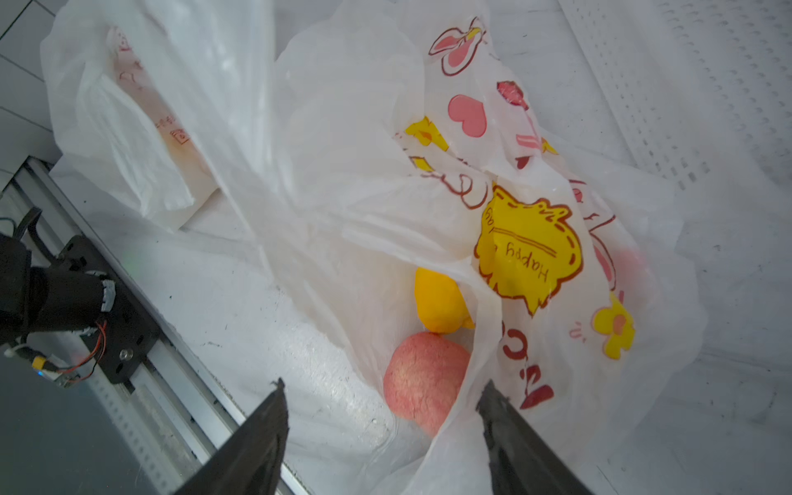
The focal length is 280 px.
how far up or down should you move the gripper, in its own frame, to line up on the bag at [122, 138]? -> You'd move 60 mm up.
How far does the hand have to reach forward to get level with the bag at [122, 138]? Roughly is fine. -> 190 mm.
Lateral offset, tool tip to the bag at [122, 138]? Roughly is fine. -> Just about 231 mm to the left.
